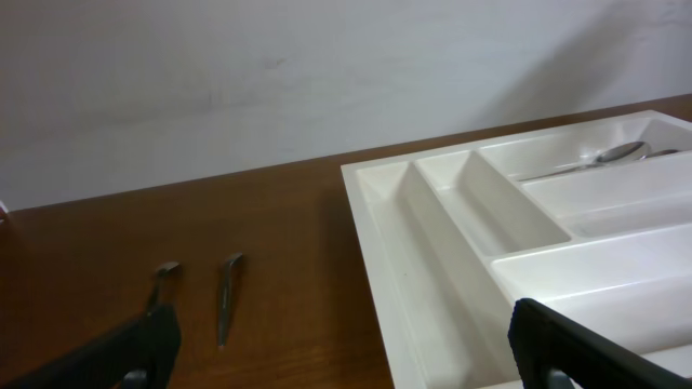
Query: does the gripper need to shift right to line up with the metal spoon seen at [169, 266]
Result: No
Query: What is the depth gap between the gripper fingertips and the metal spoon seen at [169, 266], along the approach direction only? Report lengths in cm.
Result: About 25.1cm
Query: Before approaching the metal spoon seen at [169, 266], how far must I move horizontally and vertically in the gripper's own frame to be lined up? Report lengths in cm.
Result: Left by 20.3cm, then down by 17.6cm
